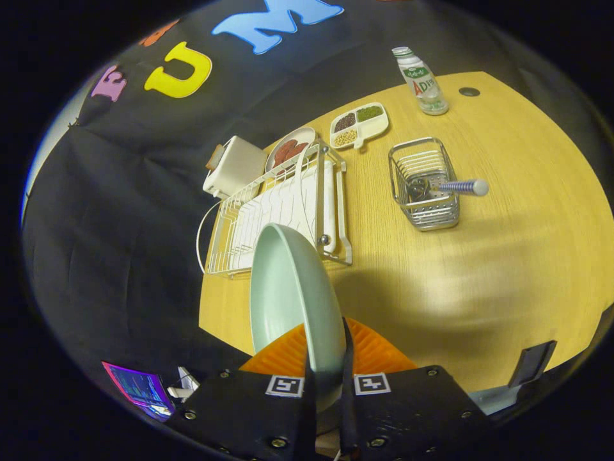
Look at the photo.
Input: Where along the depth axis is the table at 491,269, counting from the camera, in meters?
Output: 0.175 meters
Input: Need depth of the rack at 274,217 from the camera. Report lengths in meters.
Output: 0.512 meters
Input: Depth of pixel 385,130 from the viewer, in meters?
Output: 0.391 meters
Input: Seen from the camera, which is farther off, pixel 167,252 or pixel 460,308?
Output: pixel 167,252
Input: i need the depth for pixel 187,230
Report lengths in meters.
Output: 1.014 meters
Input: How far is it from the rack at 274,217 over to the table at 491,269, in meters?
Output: 0.461 meters
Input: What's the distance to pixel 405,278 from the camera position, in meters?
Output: 0.253 meters
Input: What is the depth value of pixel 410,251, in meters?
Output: 0.264 meters
